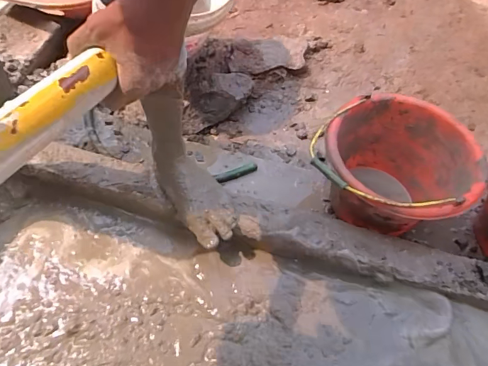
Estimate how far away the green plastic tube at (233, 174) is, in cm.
89.1
